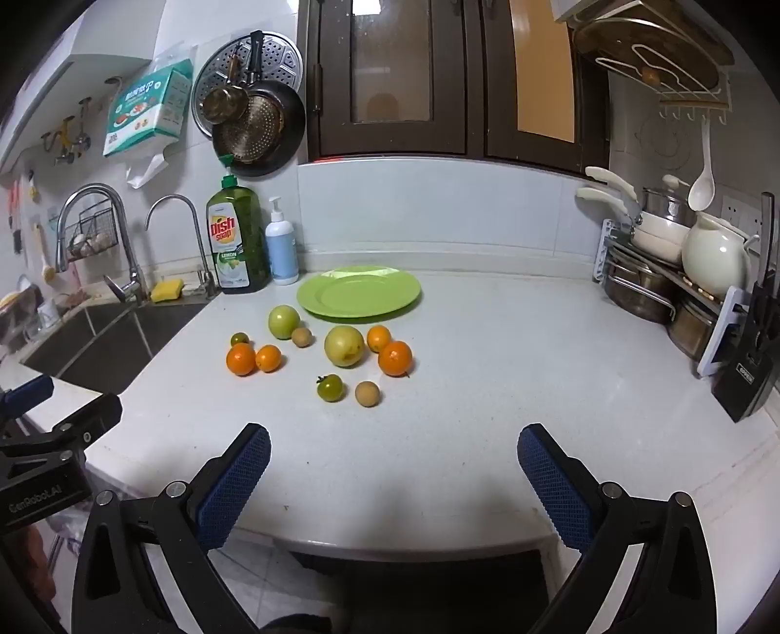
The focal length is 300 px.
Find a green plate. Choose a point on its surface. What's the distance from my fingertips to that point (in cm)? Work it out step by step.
Where the fingertips would meet: pixel (396, 418), depth ≈ 12.9 cm
Green plate: pixel (350, 291), depth ≈ 55.5 cm
Ahead = object depth - fingertip depth = 55.5 - 12.9 = 42.6 cm
Right of the fingertips ≈ -8.2 cm
Down from the fingertips ≈ -11.7 cm
Distance = √(ahead² + right² + down²) = √(42.6² + (-8.2)² + (-11.7)²) = 44.9 cm
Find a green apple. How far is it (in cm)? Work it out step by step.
Position in the image: (345, 344)
Edges: (344, 325), (344, 366)
Size in pixels = 366 - 325 = 41 px
Actual size ≈ 4.9 cm
Depth = focal length × actual size / size in pixels = 300 × 4.9 / 41 = 35.9 cm
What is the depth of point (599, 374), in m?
0.343
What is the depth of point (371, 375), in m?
0.357
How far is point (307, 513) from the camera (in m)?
0.205
